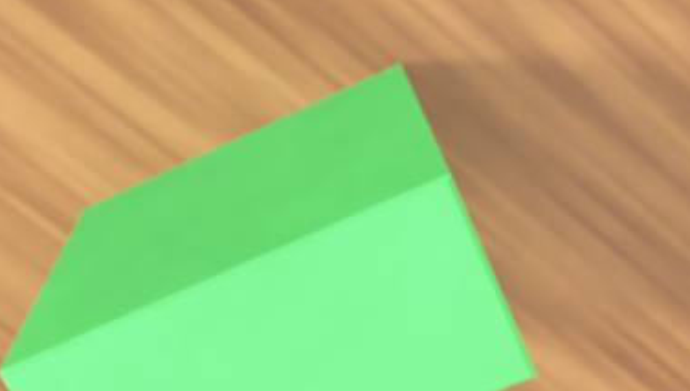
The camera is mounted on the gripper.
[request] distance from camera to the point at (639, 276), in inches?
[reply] The point at (639, 276) sits about 9.9 in away.
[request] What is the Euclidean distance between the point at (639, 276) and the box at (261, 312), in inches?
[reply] approx 4.6 in
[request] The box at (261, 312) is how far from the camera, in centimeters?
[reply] Maybe 16.5 cm.
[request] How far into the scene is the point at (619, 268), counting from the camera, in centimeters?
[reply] 25.1 cm, roughly.
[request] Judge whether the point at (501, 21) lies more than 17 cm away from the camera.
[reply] yes
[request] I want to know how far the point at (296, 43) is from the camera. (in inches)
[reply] Depth: 9.2 in.
